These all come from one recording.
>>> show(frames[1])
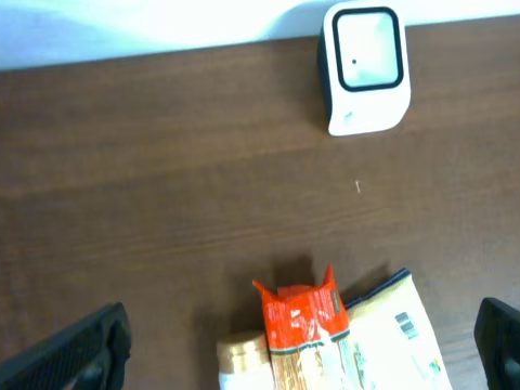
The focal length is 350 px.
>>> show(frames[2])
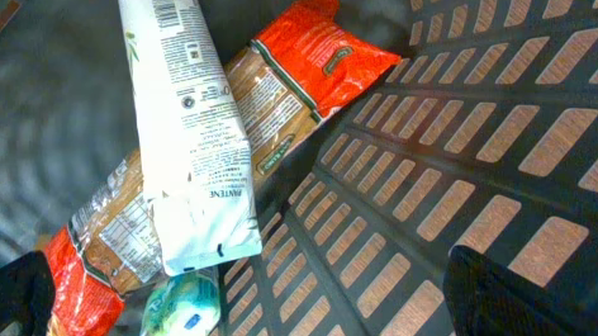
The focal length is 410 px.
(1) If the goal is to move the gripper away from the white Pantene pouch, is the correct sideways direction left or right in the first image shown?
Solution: Left
